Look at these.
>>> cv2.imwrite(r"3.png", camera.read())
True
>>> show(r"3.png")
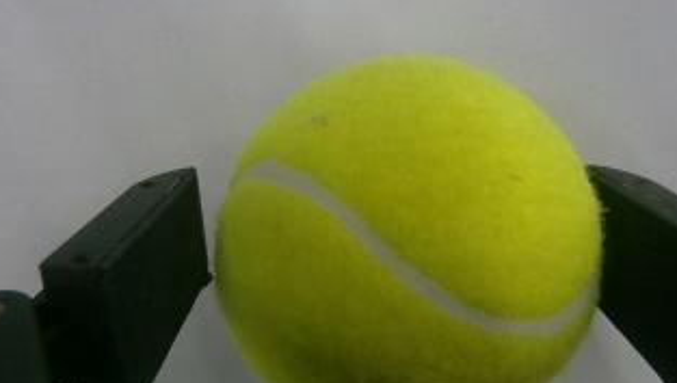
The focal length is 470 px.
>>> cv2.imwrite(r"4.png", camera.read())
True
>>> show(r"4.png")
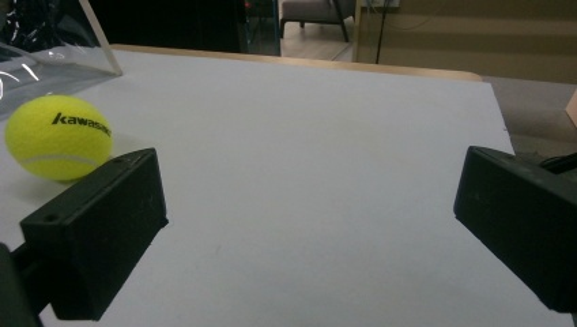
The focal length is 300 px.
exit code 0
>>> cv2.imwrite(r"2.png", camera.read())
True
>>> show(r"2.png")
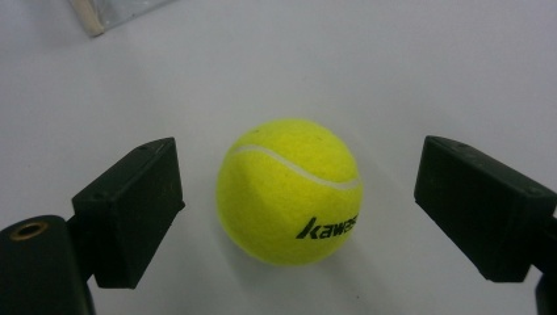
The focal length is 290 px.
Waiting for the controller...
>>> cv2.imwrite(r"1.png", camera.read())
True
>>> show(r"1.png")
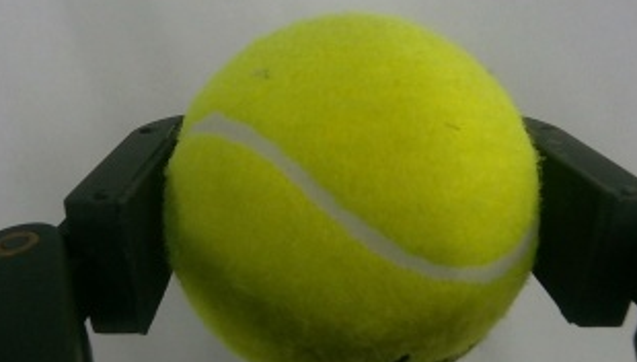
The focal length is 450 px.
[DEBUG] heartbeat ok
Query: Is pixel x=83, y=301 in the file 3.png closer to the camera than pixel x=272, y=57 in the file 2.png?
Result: Yes
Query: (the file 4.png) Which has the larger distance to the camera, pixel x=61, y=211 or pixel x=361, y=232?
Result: Pixel x=361, y=232
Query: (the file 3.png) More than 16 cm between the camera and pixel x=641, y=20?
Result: No
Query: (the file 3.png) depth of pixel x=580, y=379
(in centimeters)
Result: 11.8 cm
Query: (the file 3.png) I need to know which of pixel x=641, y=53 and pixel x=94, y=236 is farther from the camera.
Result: Pixel x=641, y=53
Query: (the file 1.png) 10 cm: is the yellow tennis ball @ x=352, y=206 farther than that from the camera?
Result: No
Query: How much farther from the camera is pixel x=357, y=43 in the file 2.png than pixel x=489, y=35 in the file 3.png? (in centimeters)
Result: 9.0 cm
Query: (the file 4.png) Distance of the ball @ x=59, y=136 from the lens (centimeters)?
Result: 20.7 cm
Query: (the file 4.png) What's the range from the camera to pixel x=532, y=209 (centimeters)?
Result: 6.6 cm
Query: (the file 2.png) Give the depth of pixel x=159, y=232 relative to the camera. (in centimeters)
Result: 8.4 cm
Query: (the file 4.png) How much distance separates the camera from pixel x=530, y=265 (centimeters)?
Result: 6.7 cm
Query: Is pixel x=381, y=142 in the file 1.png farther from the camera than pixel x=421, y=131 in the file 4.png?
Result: No
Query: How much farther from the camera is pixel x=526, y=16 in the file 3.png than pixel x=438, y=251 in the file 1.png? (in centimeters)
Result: 5.0 cm
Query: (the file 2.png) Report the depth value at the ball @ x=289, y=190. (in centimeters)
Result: 10.3 cm
